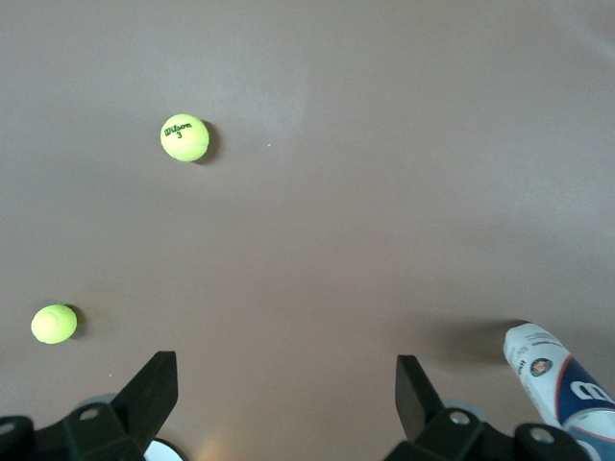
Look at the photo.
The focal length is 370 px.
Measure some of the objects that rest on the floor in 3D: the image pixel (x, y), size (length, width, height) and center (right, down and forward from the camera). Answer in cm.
1. yellow tennis ball: [184, 137]; [6.5, 6.2, 6.2]; [-17.5, -13.9, 56.0] cm

